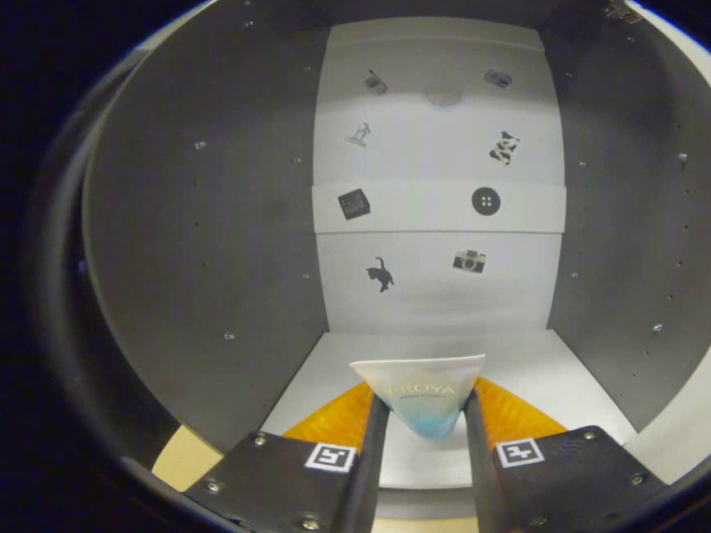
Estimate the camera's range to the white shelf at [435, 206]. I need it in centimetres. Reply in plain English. In this image, the depth of the white shelf at [435, 206] is roughly 31.6 centimetres.
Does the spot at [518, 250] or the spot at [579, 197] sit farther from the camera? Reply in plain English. Looking at the spot at [518, 250] and the spot at [579, 197], the one further back is the spot at [518, 250].
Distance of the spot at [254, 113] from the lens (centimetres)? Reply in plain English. From the viewpoint of this photo, the spot at [254, 113] is 20.1 centimetres away.
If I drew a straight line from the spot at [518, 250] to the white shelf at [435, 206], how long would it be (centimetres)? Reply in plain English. The 3D distance between the spot at [518, 250] and the white shelf at [435, 206] comes to 12.7 centimetres.
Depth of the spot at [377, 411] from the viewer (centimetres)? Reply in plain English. The camera depth at the spot at [377, 411] is 10.1 centimetres.
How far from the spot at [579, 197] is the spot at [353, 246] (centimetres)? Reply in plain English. distance from the spot at [353, 246] to the spot at [579, 197] is roughly 29.8 centimetres
